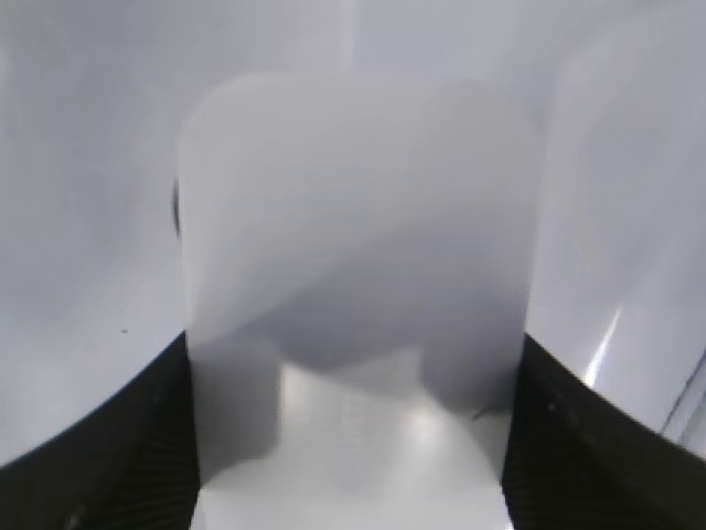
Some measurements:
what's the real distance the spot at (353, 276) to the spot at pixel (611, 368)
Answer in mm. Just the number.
188
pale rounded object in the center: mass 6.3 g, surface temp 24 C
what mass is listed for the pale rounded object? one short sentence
Its listed mass is 6.3 g.
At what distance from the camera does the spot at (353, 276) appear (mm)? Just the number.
100
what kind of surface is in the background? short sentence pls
It's a pale grey-white, slightly shiny surface, too blurry to identify further.
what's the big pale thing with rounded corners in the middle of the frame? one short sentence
I can't tell for sure, but it's a smooth, blurry whitish-grey block or panel with rounded top corners.
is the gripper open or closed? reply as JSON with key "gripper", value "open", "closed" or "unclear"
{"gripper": "unclear"}
